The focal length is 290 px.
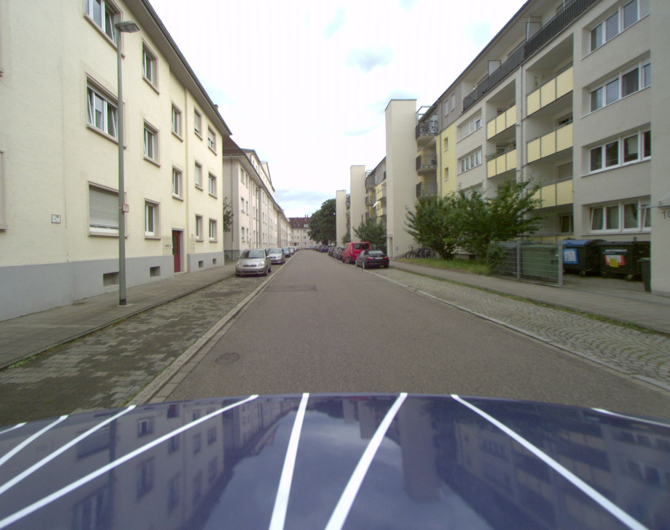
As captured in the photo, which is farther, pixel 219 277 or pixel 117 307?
pixel 219 277

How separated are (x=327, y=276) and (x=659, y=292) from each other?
37.6 feet

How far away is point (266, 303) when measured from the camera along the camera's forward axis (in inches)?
335

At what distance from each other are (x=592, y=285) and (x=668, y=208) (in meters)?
3.73

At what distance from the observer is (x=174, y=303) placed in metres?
8.19

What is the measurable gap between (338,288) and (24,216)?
9164 mm

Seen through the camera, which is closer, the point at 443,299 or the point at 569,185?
the point at 443,299

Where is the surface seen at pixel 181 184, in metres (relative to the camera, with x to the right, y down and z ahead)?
(-7.96, -4.14, 13.96)

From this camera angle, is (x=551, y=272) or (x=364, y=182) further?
(x=364, y=182)

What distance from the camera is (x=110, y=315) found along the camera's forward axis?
21.1 ft

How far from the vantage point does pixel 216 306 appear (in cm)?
811

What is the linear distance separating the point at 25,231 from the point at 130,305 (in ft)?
9.43

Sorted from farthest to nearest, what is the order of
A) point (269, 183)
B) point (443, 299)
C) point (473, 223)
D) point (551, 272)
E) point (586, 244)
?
point (269, 183) > point (473, 223) > point (586, 244) > point (551, 272) > point (443, 299)

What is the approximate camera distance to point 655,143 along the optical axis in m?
8.22

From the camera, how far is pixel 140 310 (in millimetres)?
7066

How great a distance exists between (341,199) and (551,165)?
6140 cm

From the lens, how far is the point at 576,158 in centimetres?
1496

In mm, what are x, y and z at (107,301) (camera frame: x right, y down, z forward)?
(-6686, 1067, 7912)

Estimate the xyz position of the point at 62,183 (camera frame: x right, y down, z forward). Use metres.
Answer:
(-6.86, -2.03, 6.50)

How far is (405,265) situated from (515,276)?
10027mm

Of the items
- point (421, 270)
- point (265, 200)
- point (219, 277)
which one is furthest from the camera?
point (265, 200)

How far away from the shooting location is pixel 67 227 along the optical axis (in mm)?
6820

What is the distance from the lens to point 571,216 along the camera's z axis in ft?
57.8
